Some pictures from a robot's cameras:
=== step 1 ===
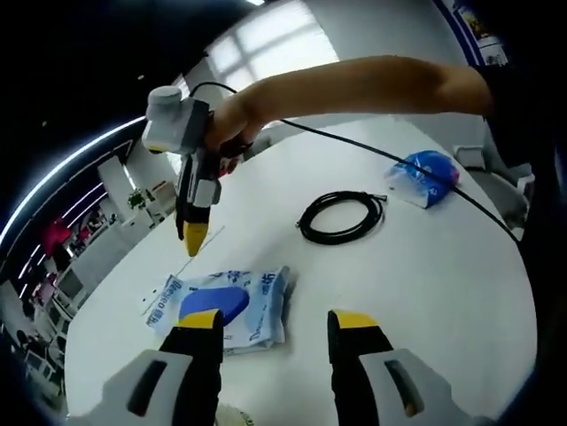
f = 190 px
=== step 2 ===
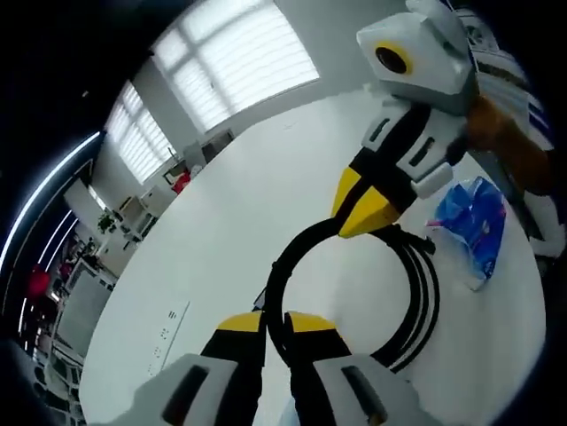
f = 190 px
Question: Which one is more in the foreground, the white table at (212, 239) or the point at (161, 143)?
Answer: the white table at (212, 239)

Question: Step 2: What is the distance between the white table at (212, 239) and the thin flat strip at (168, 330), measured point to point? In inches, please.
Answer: about 8.8 inches

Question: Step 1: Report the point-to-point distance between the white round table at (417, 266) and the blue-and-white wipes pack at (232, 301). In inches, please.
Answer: about 8.4 inches

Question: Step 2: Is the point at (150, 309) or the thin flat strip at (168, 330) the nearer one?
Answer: the thin flat strip at (168, 330)

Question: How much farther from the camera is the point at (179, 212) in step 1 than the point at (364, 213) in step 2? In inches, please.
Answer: 3.8 inches

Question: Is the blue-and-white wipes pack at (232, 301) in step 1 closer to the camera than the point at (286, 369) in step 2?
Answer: no

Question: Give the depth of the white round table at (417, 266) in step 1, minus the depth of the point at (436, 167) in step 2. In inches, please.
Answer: 3.1 inches

